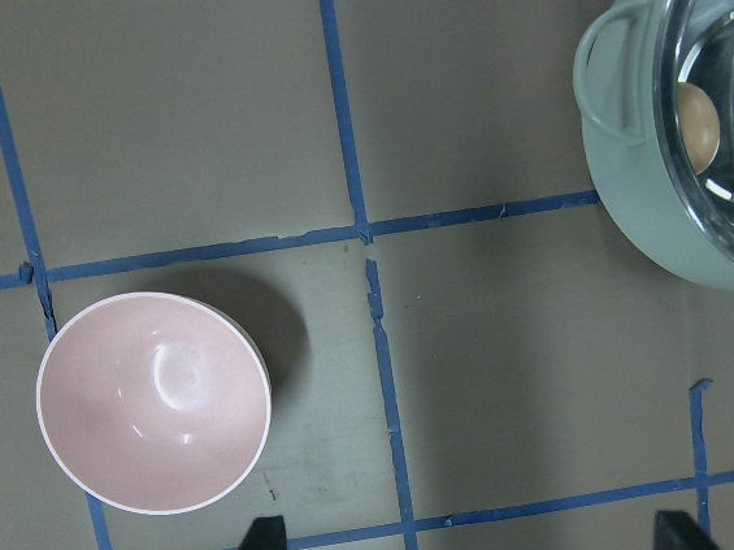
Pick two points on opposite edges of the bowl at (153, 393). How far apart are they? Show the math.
True size ≈ 14.6 cm
Opposite edges: (37, 403), (270, 403)
Size in the image = 270 - 37 = 233 px
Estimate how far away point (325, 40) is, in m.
0.42
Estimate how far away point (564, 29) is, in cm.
42.5
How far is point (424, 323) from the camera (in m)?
0.46
